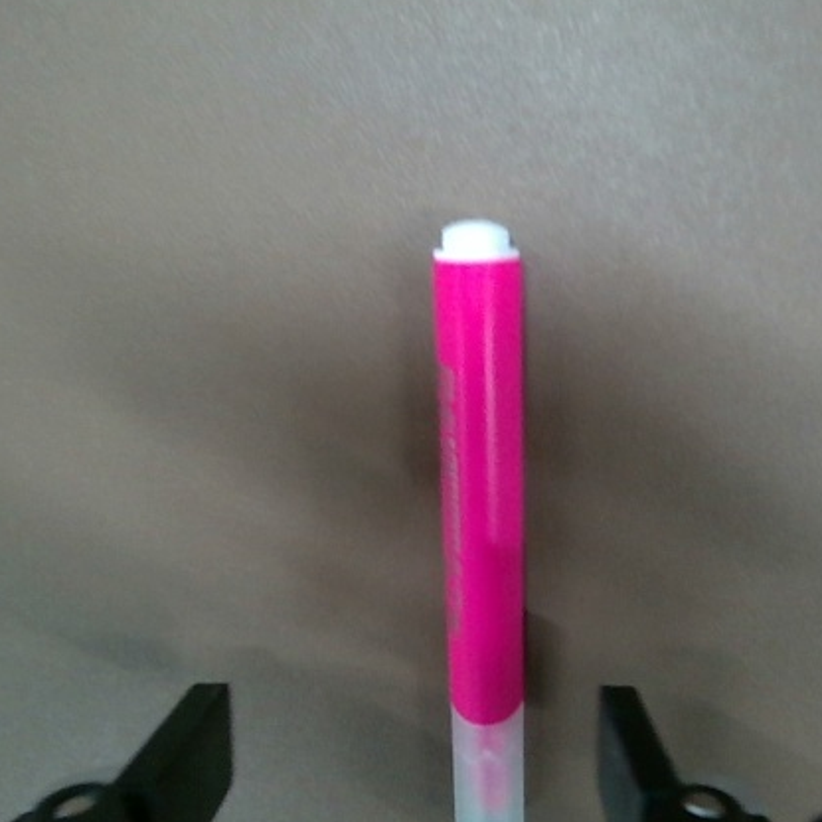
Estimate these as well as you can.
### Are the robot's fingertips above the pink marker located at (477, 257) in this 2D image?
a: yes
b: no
b

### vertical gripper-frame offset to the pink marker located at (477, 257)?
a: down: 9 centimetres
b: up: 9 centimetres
b

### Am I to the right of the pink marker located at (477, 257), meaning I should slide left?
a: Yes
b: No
b

